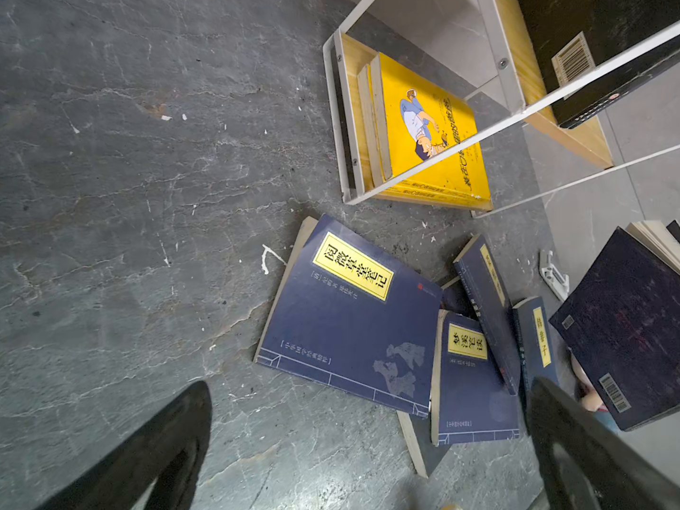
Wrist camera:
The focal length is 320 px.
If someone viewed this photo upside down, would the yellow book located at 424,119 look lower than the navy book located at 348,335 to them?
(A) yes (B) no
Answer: (A) yes
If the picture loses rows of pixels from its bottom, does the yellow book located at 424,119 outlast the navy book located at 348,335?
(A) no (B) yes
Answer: (B) yes
